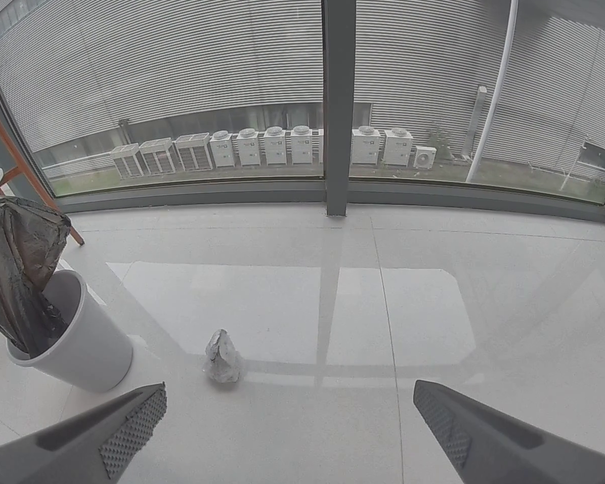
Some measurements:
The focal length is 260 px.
Order point [231, 483] and point [509, 190] by distance to the camera: which is closest? -> point [231, 483]
Straight-line distance, point [303, 379] to point [383, 134]? In centimeters, please. Number only. -> 76.9
How far off is point [303, 379] from whoever took this picture? In centimeters, please. Number only. -> 49.0
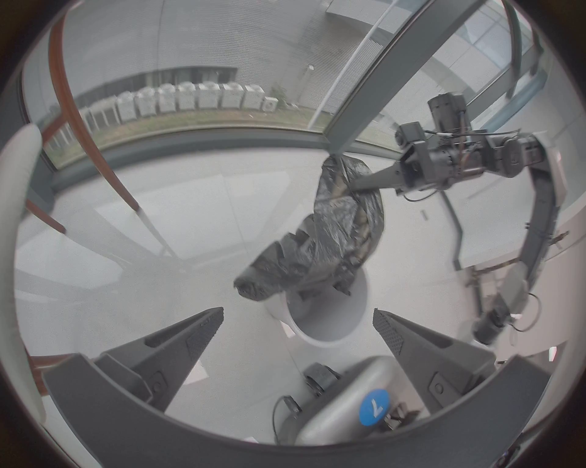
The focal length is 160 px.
Order point [180, 182] and point [428, 287] by distance to the camera: which is closest? -> point [180, 182]
Straight-line distance, point [180, 182] to point [429, 200]? In centimeters, please. Number only. -> 222.8
How far off is point [287, 223] from whoever took this picture? In centimeters, please. Number only. -> 59.9
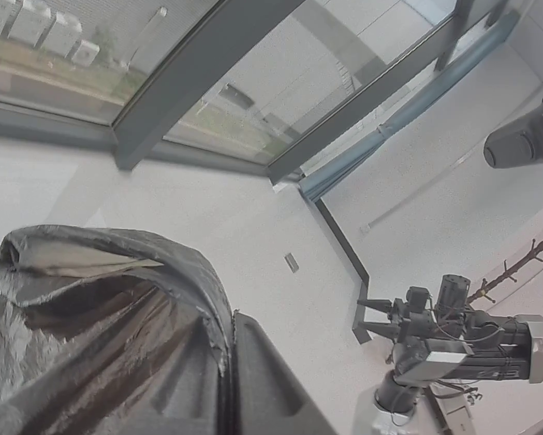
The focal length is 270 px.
Order point [208, 197] and point [260, 226] by distance to the camera: which is closest? -> point [208, 197]
Straight-line distance, point [338, 168] to point [305, 263]? In centimeters, please. Number only. -> 124.7
How far off is point [254, 76] from whoever took this picture? In centimeters, please. Number only. -> 105.0
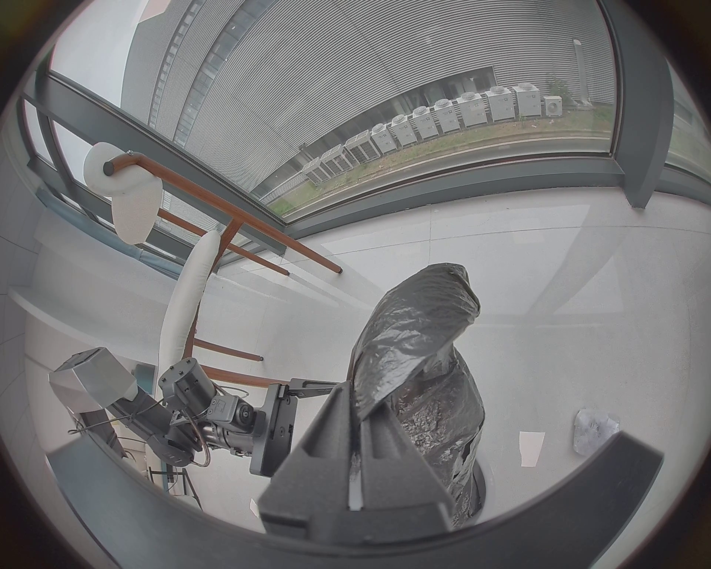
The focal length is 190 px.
Order point [453, 277] and point [385, 268] by distance to the camera: which is closest? -> point [453, 277]
Straight-line distance, point [243, 355] to point [278, 323]? In centimeters, please. Number only. -> 21.3
How far off is point [234, 374] from whoever took this picture? In centimeters, please. Number only. -> 38.8
